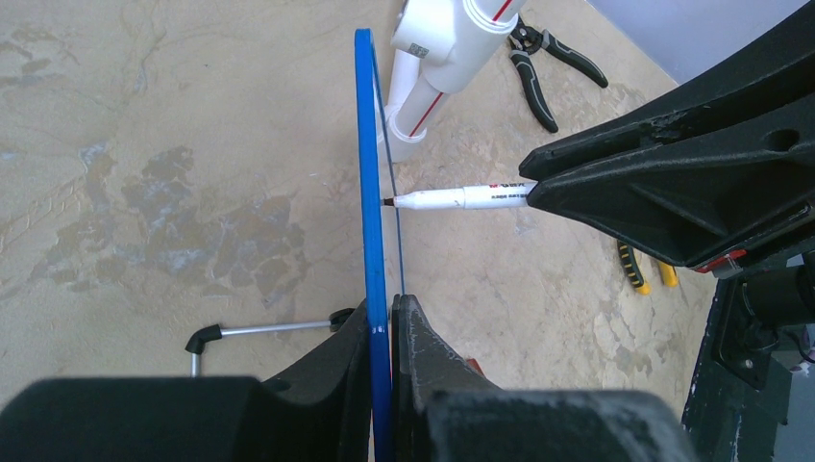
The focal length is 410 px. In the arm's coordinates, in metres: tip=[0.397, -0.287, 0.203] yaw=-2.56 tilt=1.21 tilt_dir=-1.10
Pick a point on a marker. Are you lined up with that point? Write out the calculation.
Marker: pixel (502, 194)
Where the gripper would land if it went straight down: (329, 346)
Error right in the image ≈ 0.042 m
Error up in the image ≈ 0.043 m
Image right, in the arm's axes = (cos(yaw), sin(yaw)) = (cos(-2.56), sin(-2.56)) = (-0.836, -0.549)
Image up, in the arm's axes = (-sin(yaw), cos(yaw)) = (0.549, -0.836)
Move = error right × image right + error up × image up = 0.042 × (-0.836, -0.549) + 0.043 × (0.549, -0.836) = (-0.012, -0.059) m
Goal = tip + move = (0.397, -0.287) + (-0.012, -0.059) = (0.385, -0.346) m
Length of the move = √((-0.012)² + (-0.059)²) = 0.060 m
Lined up (within 0.02 m)? 0.060 ≥ 0.02, so no
